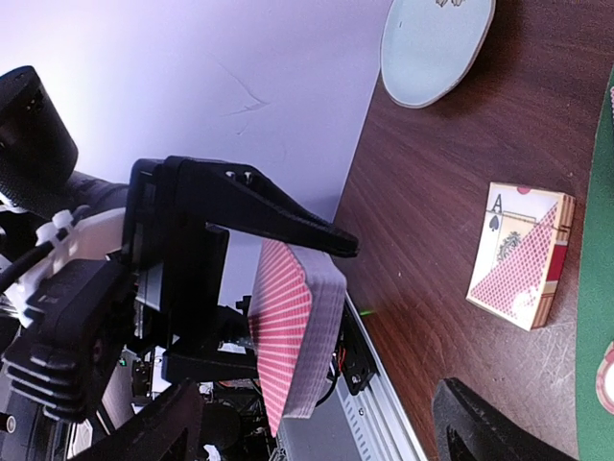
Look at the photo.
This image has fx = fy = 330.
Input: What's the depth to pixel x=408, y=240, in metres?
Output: Maybe 0.344 m.
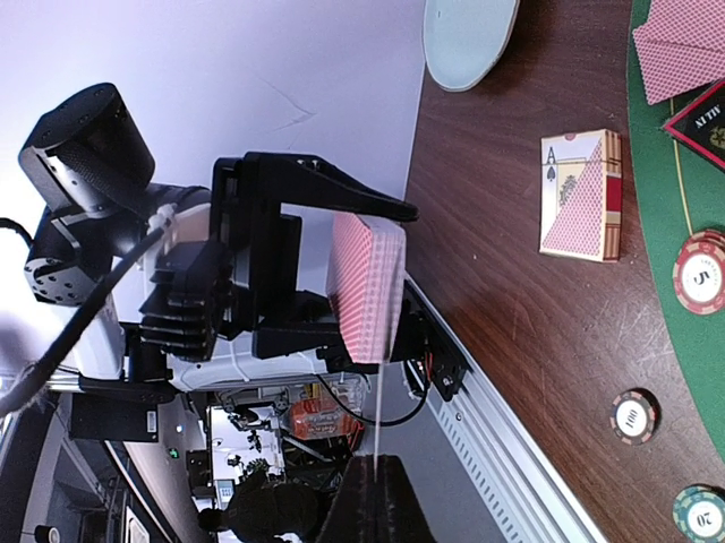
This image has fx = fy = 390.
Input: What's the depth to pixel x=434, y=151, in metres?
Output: Maybe 0.479 m.
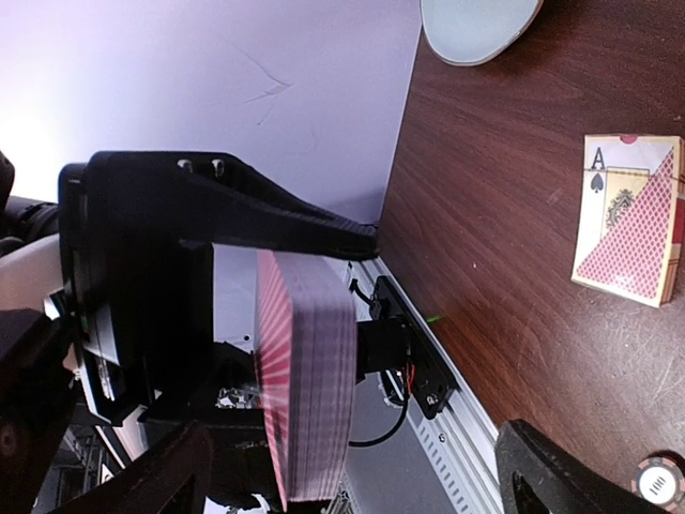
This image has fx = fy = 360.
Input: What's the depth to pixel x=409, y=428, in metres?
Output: Maybe 0.427 m.
